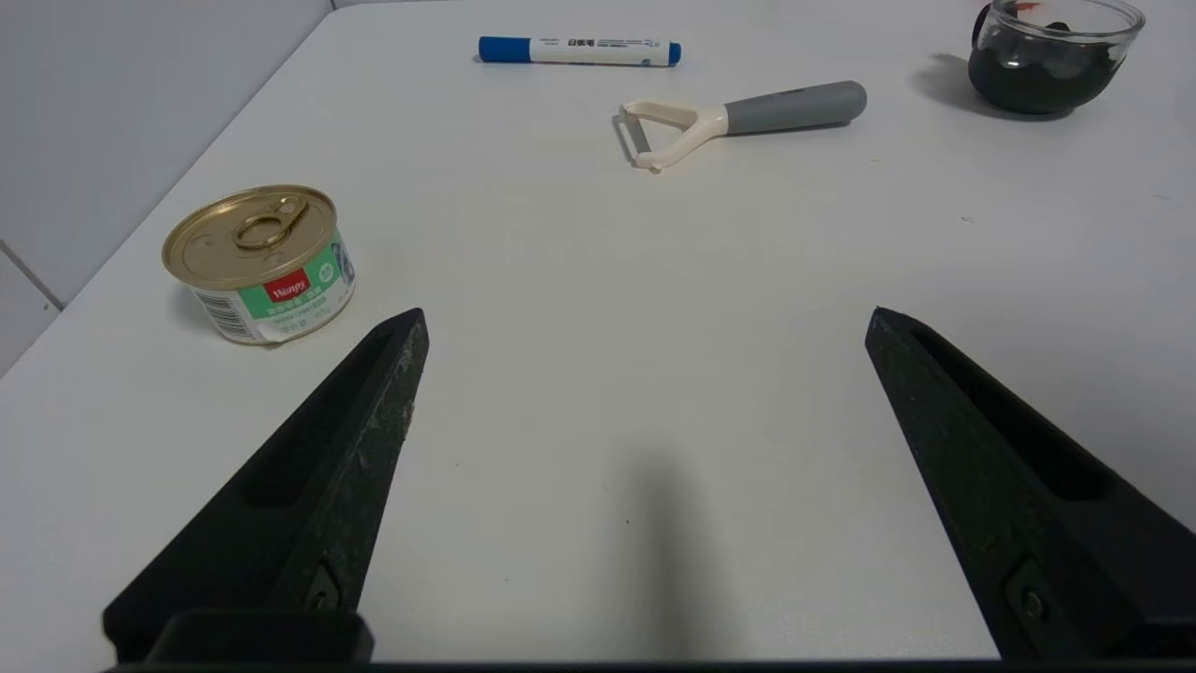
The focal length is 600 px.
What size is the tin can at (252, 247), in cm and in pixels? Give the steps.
Physical span ≈ 8.1 cm
Endpoints: (234, 195), (287, 342)
Span in pixels = sqrt((287 - 234)^2 + (342 - 195)^2) = 156 px
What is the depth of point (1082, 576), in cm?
7.4
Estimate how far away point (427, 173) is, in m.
0.405
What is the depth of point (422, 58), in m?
0.532
